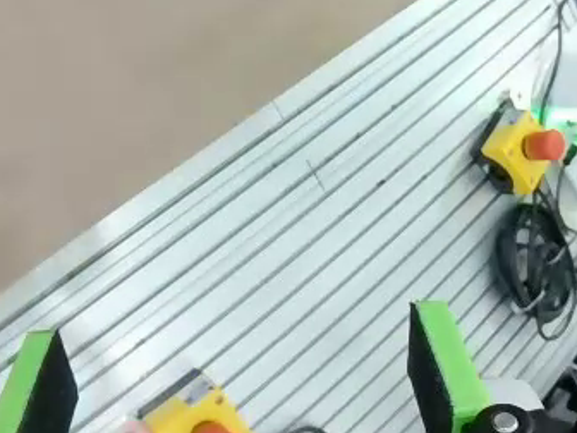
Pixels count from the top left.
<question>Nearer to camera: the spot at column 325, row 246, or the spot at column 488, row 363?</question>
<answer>the spot at column 325, row 246</answer>
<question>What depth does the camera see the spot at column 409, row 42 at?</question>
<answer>~70.1cm</answer>
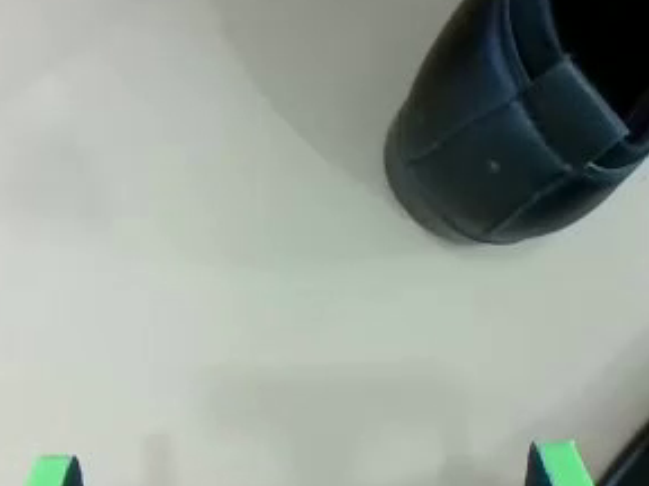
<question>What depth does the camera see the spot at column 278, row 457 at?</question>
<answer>~25.6cm</answer>
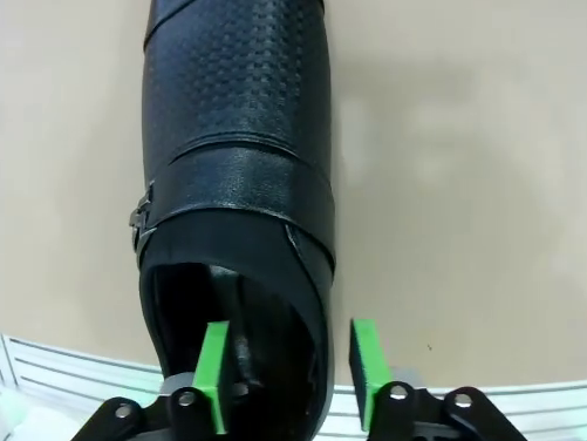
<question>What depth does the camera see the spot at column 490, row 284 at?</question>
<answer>~21.6cm</answer>
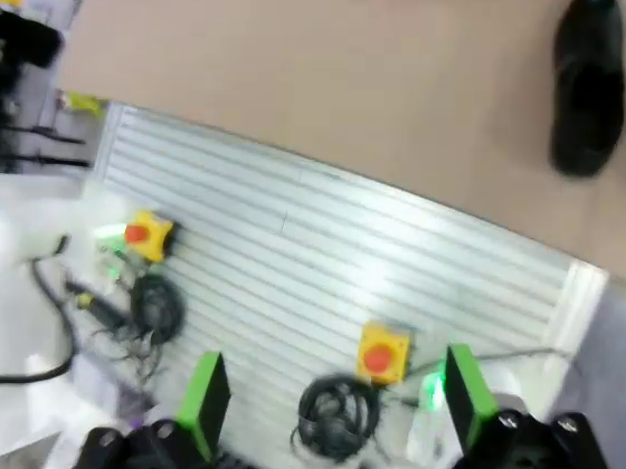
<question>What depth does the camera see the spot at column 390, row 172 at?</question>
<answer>~50.0cm</answer>
